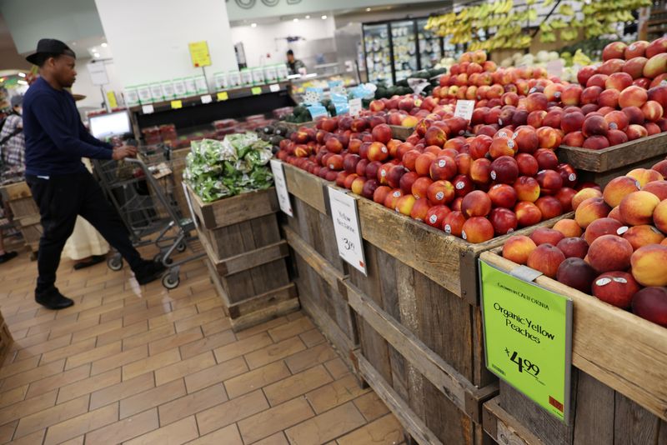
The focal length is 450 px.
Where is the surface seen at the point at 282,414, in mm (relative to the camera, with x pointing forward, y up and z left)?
(2275, -976, 260)

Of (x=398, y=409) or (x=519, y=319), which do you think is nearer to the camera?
(x=519, y=319)

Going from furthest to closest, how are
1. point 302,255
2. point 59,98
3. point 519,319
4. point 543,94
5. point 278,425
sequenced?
point 59,98
point 302,255
point 278,425
point 543,94
point 519,319

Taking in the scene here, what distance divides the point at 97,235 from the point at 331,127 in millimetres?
3294

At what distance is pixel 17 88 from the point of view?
875 inches

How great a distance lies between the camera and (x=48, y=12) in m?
9.17

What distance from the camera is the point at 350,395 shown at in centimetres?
235

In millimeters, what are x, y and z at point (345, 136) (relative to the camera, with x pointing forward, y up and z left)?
(2455, 473, -66)

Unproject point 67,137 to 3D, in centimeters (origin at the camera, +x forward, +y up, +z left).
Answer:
(329, 63, 195)

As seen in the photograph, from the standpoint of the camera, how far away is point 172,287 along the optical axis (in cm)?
390

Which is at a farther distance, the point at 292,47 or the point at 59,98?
the point at 292,47

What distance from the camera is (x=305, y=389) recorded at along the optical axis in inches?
95.8

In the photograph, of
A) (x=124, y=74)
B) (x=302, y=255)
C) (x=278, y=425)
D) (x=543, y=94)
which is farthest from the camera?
(x=124, y=74)

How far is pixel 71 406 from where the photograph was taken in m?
2.58

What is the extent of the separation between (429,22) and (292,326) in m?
5.05

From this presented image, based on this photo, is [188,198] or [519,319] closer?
[519,319]

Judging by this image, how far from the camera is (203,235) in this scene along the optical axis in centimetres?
349

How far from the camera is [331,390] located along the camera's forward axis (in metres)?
2.40

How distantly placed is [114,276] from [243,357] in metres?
2.28

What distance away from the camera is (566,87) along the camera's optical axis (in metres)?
1.90

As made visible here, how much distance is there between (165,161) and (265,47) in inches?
263

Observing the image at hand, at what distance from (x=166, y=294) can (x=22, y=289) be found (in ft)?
5.82

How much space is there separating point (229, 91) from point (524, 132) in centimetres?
448
